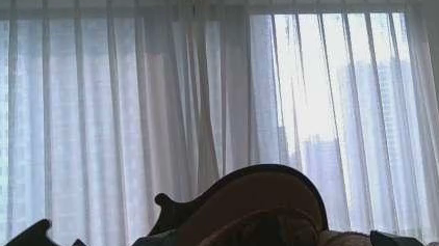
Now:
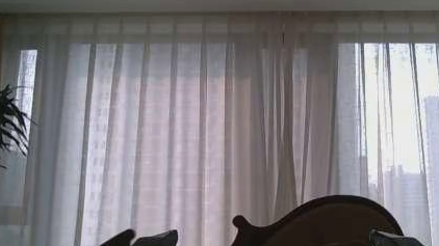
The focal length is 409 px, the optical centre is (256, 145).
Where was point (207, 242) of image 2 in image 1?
[132, 225]
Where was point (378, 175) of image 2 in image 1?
[295, 143]
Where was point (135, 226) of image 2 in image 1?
[51, 217]
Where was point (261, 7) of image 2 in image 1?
out of view
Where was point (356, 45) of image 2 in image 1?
[267, 16]
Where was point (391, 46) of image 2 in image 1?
[301, 17]
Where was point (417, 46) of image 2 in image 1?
[325, 16]
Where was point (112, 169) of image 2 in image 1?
[19, 158]
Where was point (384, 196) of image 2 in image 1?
[302, 163]
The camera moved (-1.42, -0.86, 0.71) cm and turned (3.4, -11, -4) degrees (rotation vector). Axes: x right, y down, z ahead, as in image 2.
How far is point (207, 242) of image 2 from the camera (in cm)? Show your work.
Match in image 1: (132, 225)
Lens distortion: small
Corrected for the turn = (132, 225) rotated by (-3.4, 11, 4) degrees = (207, 241)
Disparity in y = 241 - 242 = -1 px, too small to triangulate
Depth by eye ≈ 254.8 cm
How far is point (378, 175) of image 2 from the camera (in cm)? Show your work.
Match in image 1: (295, 143)
Lens distortion: small
Corrected for the turn = (295, 143) rotated by (-3.4, 11, 4) degrees = (376, 173)
Disparity in x = 376 - 378 = -2 px, too small to triangulate
Depth by eye ≈ 260.7 cm
